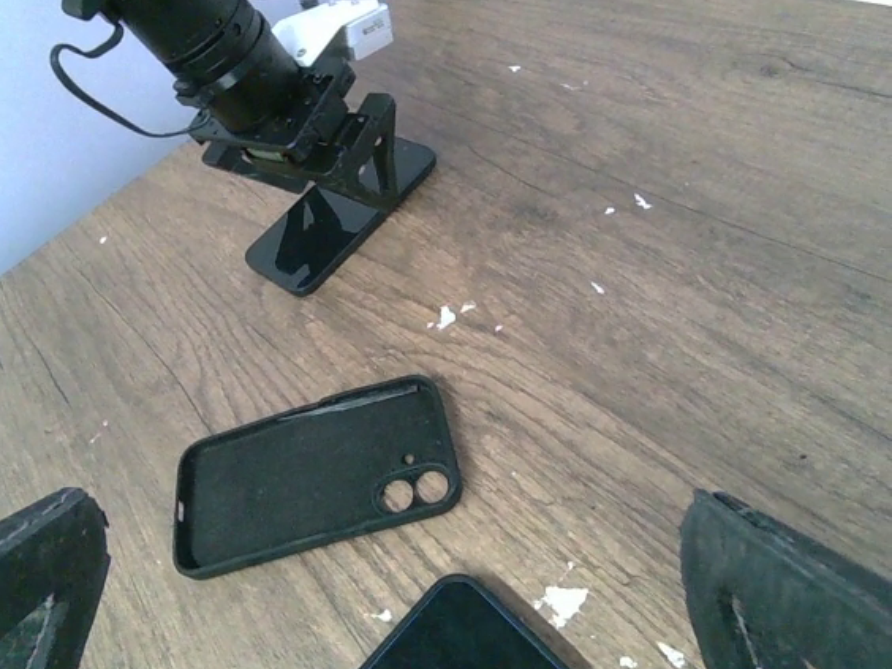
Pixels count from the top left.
Based on this wrist cam shot, is the black phone case located at (293,481) left of where the TCP is now? Reply YES or NO.
YES
How much more must the gripper move forward for its fingers to be level with the black phone case located at (293,481), in cm?
18.3
